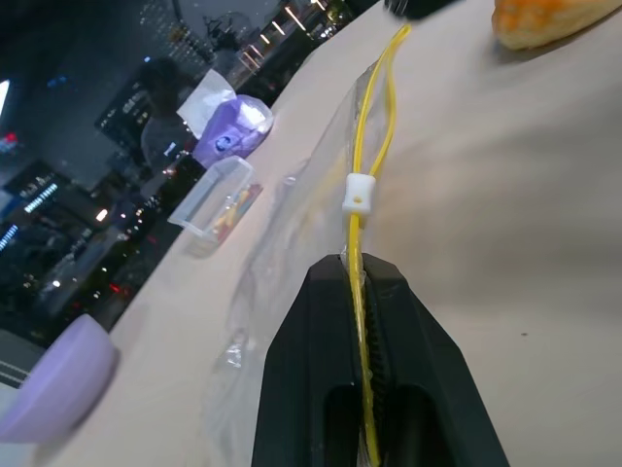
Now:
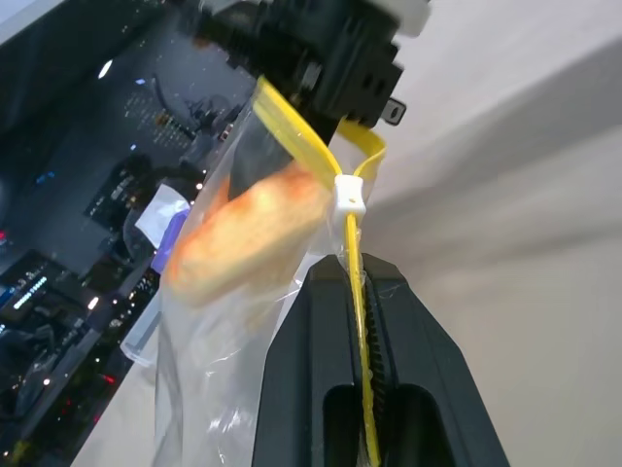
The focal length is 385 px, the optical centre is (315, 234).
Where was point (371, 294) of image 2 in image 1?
on the gripper
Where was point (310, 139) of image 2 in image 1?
out of view
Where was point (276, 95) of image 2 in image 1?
out of view
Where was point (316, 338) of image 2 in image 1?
on the gripper
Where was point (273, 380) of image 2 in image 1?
on the gripper
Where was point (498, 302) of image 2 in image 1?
out of view
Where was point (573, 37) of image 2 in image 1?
out of view
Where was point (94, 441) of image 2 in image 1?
[134, 312]
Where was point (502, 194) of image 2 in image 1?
out of view
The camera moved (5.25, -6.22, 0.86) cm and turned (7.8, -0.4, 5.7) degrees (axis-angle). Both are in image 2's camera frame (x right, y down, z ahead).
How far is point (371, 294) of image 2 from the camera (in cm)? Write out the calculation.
In image 1: it moves with the camera, so can't triangulate
Depth ≈ 7.5 cm
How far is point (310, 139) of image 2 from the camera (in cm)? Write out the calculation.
In image 1: out of view, so can't triangulate
Depth ≈ 11.5 cm
